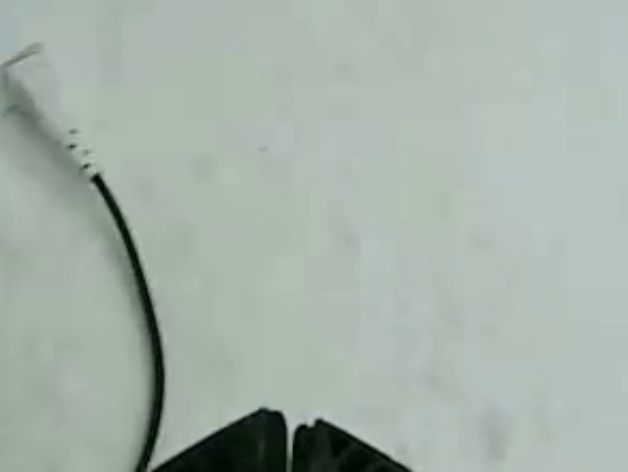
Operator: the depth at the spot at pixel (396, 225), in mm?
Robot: Around 315 mm.
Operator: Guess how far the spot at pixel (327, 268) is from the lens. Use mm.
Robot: Around 308 mm.
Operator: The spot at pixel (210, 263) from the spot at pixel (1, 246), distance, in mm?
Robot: Around 65 mm.
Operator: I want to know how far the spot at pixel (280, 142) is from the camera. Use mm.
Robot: Around 324 mm.
